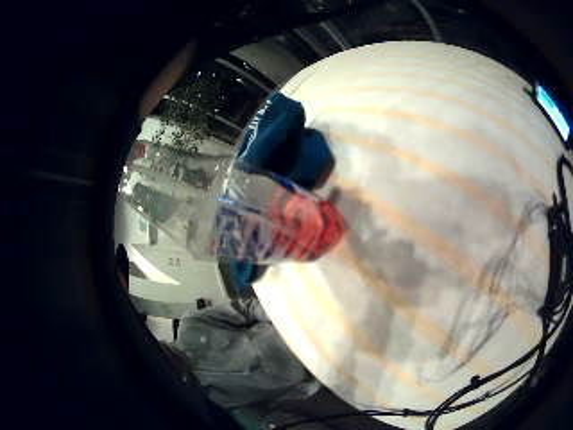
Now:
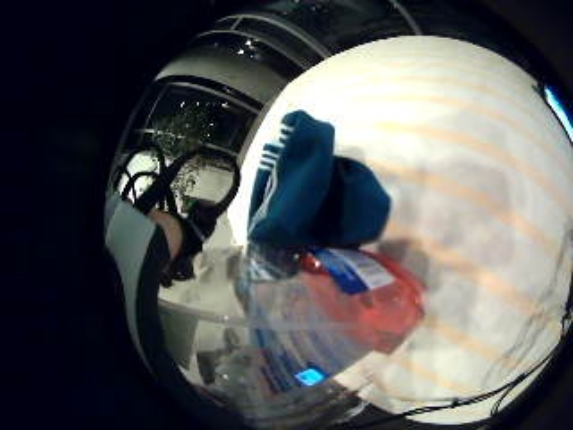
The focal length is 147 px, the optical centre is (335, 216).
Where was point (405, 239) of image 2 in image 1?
[352, 189]
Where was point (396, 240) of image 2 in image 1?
[345, 191]
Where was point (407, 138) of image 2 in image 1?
[372, 118]
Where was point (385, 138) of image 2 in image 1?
[357, 118]
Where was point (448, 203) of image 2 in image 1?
[392, 163]
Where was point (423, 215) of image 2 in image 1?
[369, 172]
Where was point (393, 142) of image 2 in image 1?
[361, 120]
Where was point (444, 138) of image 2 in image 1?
[402, 117]
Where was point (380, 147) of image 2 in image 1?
[351, 124]
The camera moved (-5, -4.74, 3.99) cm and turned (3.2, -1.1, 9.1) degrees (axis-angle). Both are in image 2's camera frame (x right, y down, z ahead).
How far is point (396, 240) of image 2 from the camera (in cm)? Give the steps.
Match in image 1: (345, 191)
Lens distortion: small
With the camera's turn undone = (345, 191) rotated by (-3.2, 1.1, -9.1) degrees = (344, 198)
Parallax in x = 344 - 396 = -52 px
Pixels from centre = 344 - 335 = 9 px
Depth = (focal length · move right - pixels from centre · move ahead) / parallax = (147 · (-5) - 9 · 3.99) / (-52) = (-735 - 35.91) / (-52) = -770.91 / (-52) = 14.8 cm
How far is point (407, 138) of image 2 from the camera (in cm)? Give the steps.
Match in image 1: (372, 118)
Lens distortion: too large to triangulate
Depth by eye ≈ 14.4 cm
